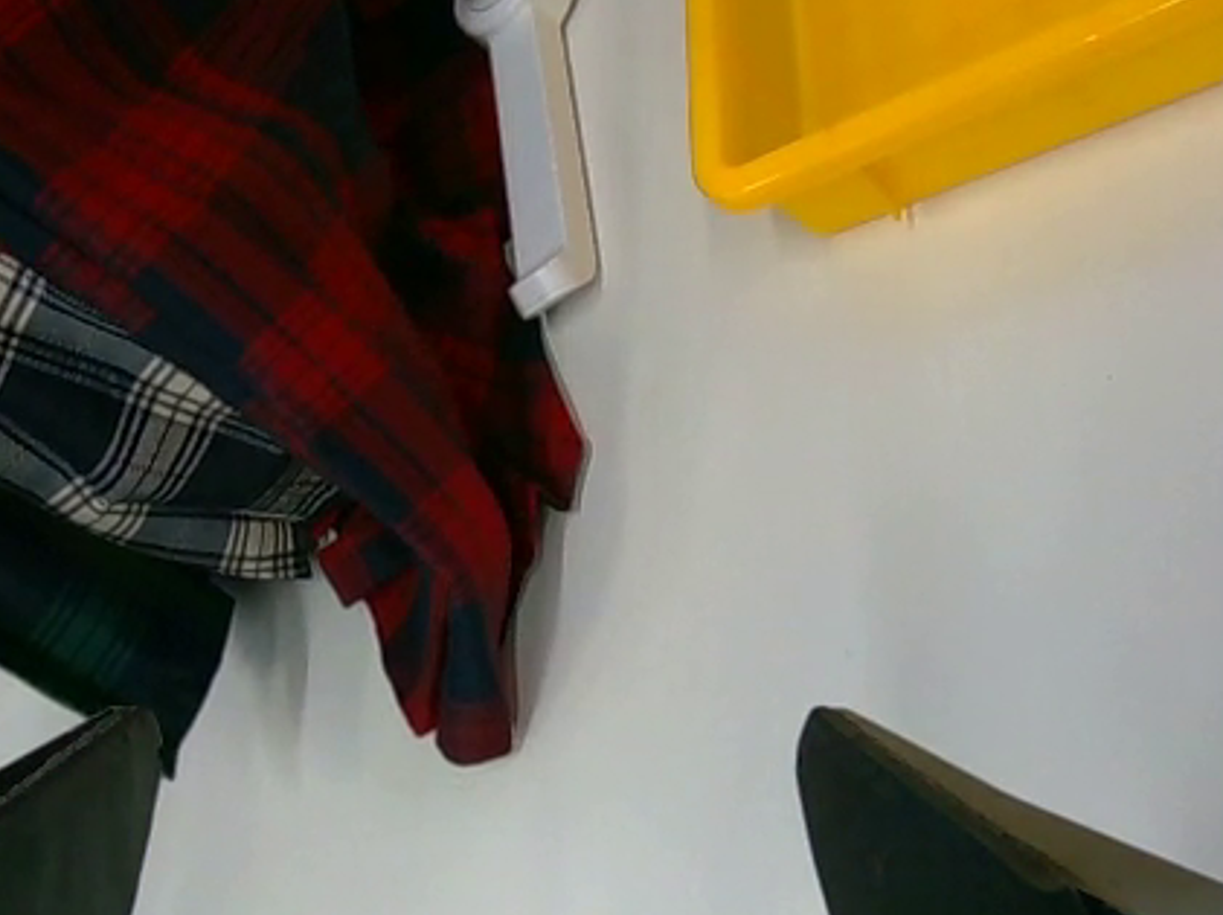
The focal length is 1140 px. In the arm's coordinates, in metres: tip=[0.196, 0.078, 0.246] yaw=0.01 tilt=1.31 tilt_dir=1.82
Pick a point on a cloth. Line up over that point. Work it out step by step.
Cloth: at (132, 68)
Where the gripper would land: (1045, 868)
Error right in the image ≈ -0.188 m
Error up in the image ≈ 0.263 m
Image right, in the arm's axes = (cos(yaw), sin(yaw)) = (cos(0.01), sin(0.01)) = (1.000, 0.010)
Image up, in the arm's axes = (-sin(yaw), cos(yaw)) = (-0.010, 1.000)
Move = error right × image right + error up × image up = -0.188 × (1.000, 0.010) + 0.263 × (-0.010, 1.000) = (-0.191, 0.261) m
New position = tip + move = (0.196, 0.078) + (-0.191, 0.261) = (0.005, 0.339) m
Distance to move = √((-0.191)² + 0.261²) = 0.323 m
Lined up already (within 0.02 m)? 0.323 ≥ 0.02, so no
